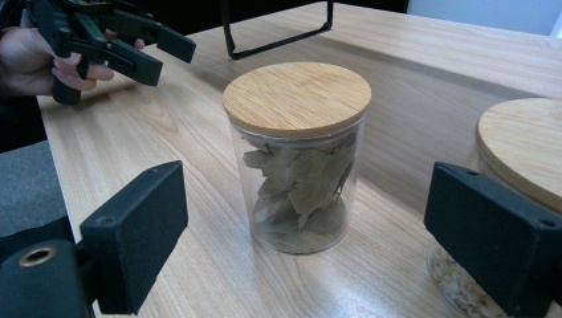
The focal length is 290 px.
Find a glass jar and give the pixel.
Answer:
(298,172)

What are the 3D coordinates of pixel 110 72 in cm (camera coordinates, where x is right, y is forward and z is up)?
(-18.3, 30.9, 9.5)

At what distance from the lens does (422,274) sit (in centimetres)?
14.8

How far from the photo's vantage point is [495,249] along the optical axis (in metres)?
0.07

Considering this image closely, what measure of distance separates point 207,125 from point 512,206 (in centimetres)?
24.9

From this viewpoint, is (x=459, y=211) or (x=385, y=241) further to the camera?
(x=385, y=241)

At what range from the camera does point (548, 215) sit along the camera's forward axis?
0.06 m

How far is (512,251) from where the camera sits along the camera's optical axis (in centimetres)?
6.5

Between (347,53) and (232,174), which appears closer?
(232,174)

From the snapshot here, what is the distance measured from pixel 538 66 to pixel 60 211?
1416mm

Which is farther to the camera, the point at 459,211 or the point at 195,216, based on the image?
the point at 195,216

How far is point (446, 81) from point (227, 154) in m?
0.25

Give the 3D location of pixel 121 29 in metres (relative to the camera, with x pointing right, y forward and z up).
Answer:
(-0.159, 0.287, 0.131)

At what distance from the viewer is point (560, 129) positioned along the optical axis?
0.10 m

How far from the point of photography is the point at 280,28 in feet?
1.73

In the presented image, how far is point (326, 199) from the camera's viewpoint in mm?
140

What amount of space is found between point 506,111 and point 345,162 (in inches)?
2.59

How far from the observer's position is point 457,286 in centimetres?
12.8
